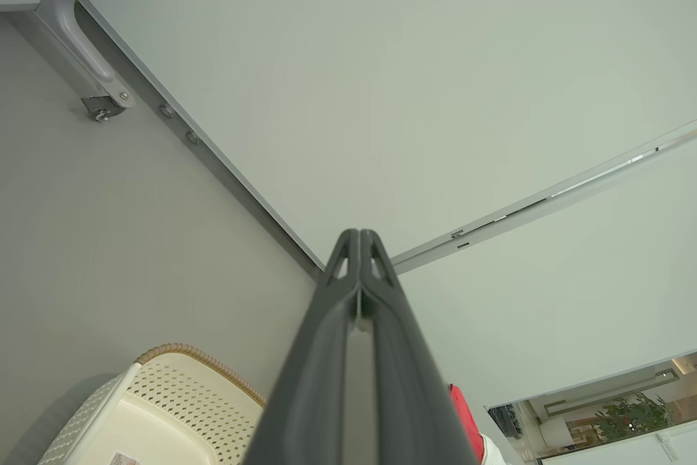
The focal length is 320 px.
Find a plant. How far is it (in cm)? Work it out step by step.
Location: (630, 413)
Opposite edges: (598, 426), (665, 406)
Apparent span = √((665 − 598)² + (426 − 406)²) = 70 px
True span ≈ 76.9 cm
Depth = focal length × true span ÷ apparent span = 320 × 76.9 ÷ 70 = 351.5 cm
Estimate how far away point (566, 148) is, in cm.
75.5
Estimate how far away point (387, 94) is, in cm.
70.3
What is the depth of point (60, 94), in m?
0.57
